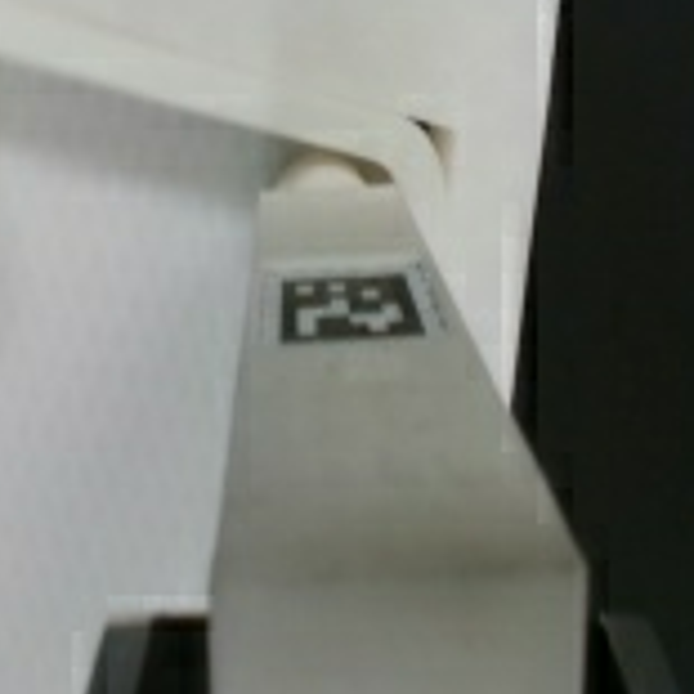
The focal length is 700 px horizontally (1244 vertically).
The surface at (x=293, y=261) sits 11 cm from the camera.
The camera is separated from the surface at (x=615, y=458) by 21 cm.
From the lens, the surface at (x=15, y=190) is about 18 cm away.
Straight-line distance, the surface at (x=15, y=190) to the surface at (x=293, y=261): 10 cm.
Measured point to point, the surface at (x=615, y=458) and the surface at (x=512, y=47) are 8 cm apart.
